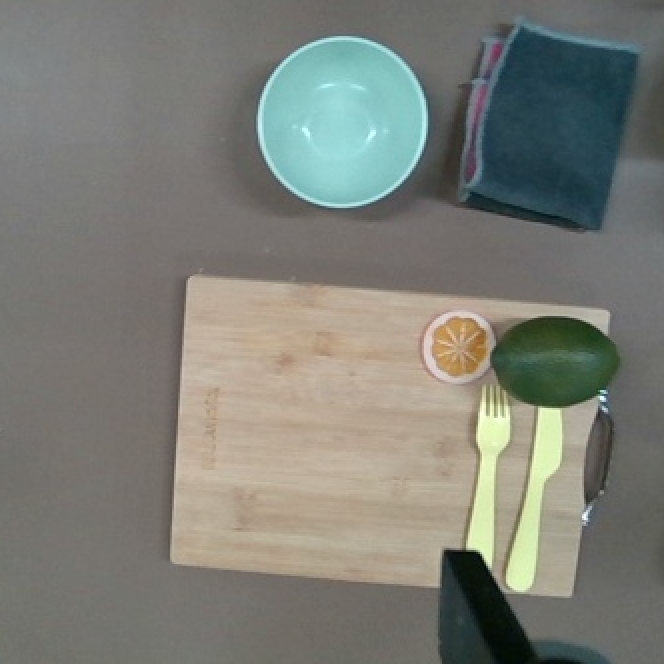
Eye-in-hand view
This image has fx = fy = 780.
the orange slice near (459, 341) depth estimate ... 59.9 cm
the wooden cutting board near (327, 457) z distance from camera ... 61.8 cm
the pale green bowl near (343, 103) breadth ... 12.1 cm
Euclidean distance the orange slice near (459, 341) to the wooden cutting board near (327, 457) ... 13.9 cm
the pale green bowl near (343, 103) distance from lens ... 58.6 cm
